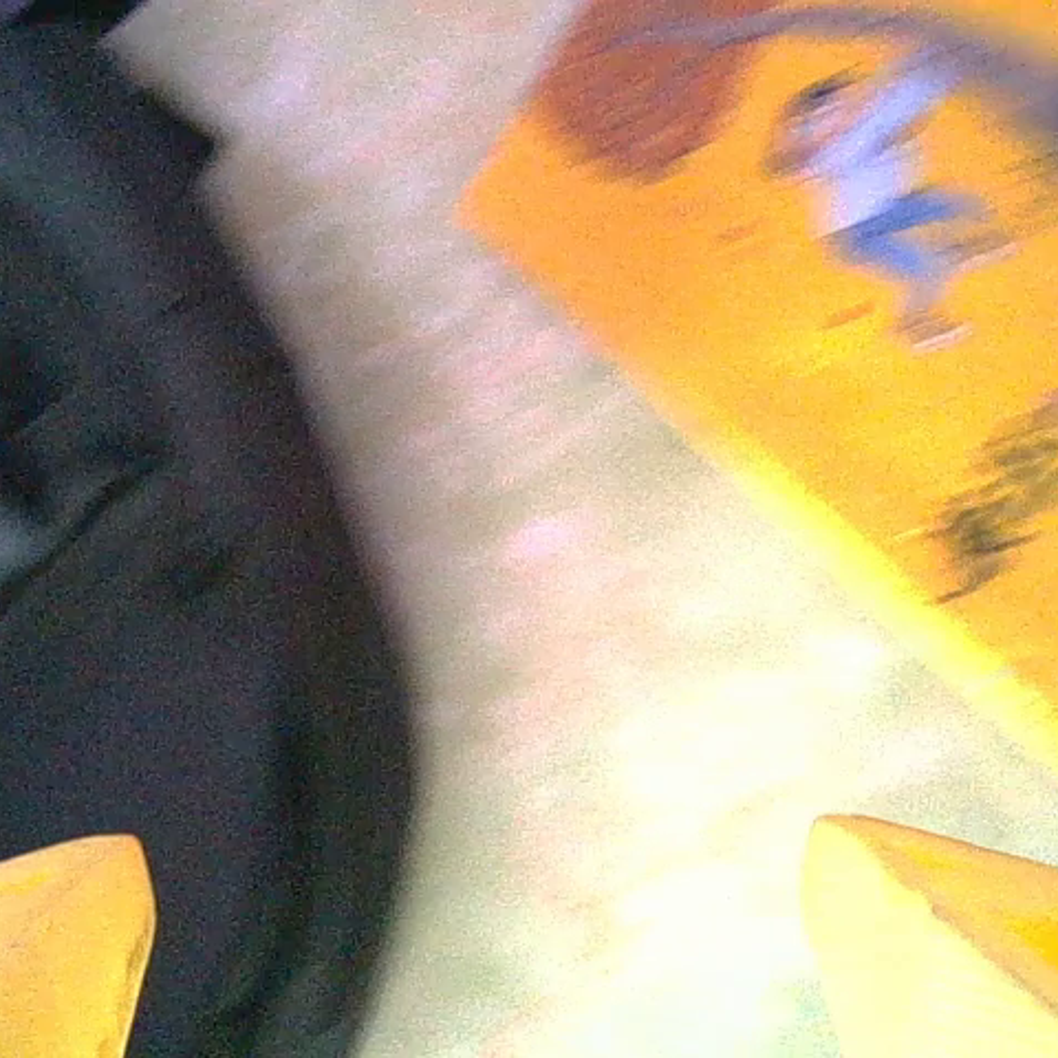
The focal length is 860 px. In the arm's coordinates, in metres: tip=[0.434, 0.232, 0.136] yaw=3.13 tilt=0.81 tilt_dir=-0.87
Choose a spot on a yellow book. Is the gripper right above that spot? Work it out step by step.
Yellow book: at (893, 287)
Spot straight below the gripper: (778, 750)
Offset right in the image ≈ 0.034 m
Offset up in the image ≈ 0.094 m
Image right, in the arm's axes = (cos(yaw), sin(yaw)) = (cos(3.13), sin(3.13)) = (-1.000, 0.012)
Image up, in the arm's axes = (-sin(yaw), cos(yaw)) = (-0.012, -1.000)
Move = offset right * image right + offset up * image up = 0.034 * (-1.000, 0.012) + 0.094 * (-0.012, -1.000) = (-0.035, -0.094) m
Target = tip + move = (0.434, 0.232) + (-0.035, -0.094) = (0.399, 0.138) m
Length of the move = sqrt((-0.035)^2 + (-0.094)^2) = 0.100 m
Lined up (within 0.02 m)? 0.100 >= 0.02, so no
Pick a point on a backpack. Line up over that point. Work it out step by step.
Backpack: at (78, 552)
Spot straight below the gripper: (778, 750)
Offset right in the image ≈ -0.195 m
Offset up in the image ≈ 0.057 m
Image right, in the arm's axes = (cos(yaw), sin(yaw)) = (cos(3.13), sin(3.13)) = (-1.000, 0.012)
Image up, in the arm's axes = (-sin(yaw), cos(yaw)) = (-0.012, -1.000)
Move = offset right * image right + offset up * image up = -0.195 * (-1.000, 0.012) + 0.057 * (-0.012, -1.000) = (0.194, -0.059) m
Target = tip + move = (0.434, 0.232) + (0.194, -0.059) = (0.628, 0.173) m
Length of the move = sqrt(0.194^2 + (-0.059)^2) = 0.203 m
Lined up before the move (within 0.02 m)? 0.203 >= 0.02, so no
